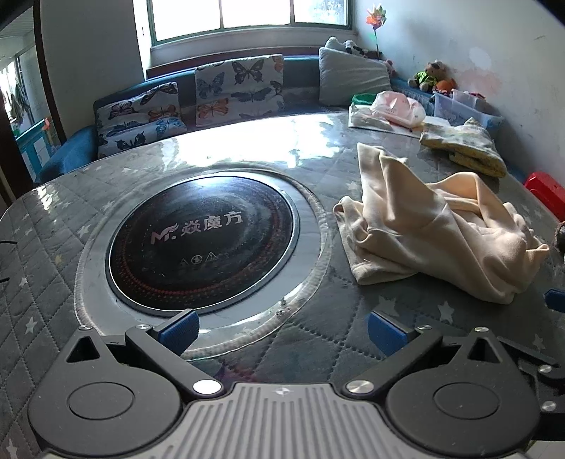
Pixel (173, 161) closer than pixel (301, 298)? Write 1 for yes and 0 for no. 0
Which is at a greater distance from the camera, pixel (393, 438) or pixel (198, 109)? Pixel (198, 109)
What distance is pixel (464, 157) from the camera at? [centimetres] 37.9 centimeters
